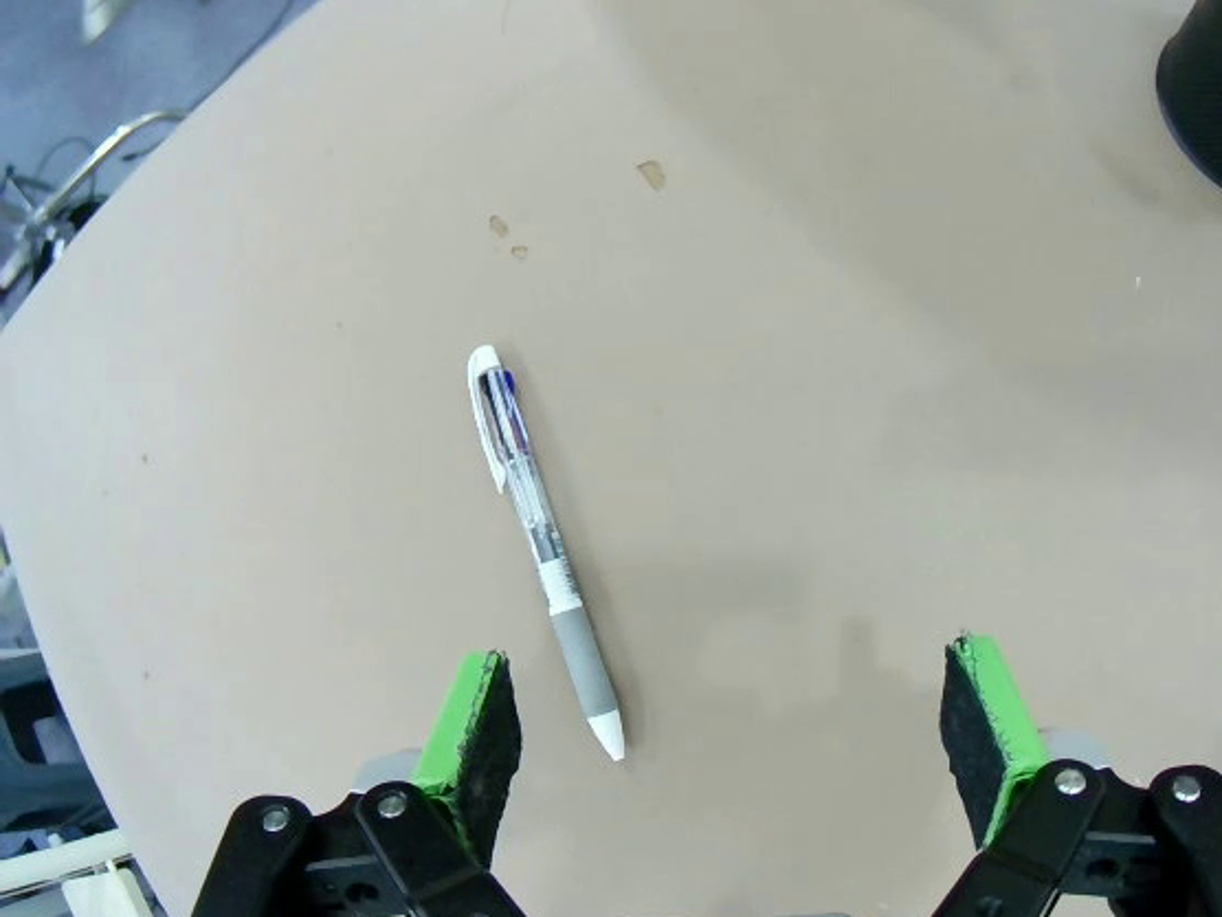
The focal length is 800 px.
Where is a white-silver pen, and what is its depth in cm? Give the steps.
Location: (543, 546)
Edge pixels: (477, 347), (611, 760)
Span in the image = sqrt((611 - 477)^2 + (760 - 347)^2) = 434 px
Actual span: about 14.2 cm
Depth = focal length * actual span / span in the image = 800 * 14.2 / 434 = 26.2 cm
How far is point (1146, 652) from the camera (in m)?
0.223
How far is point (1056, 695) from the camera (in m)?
0.226
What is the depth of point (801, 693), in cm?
23.7
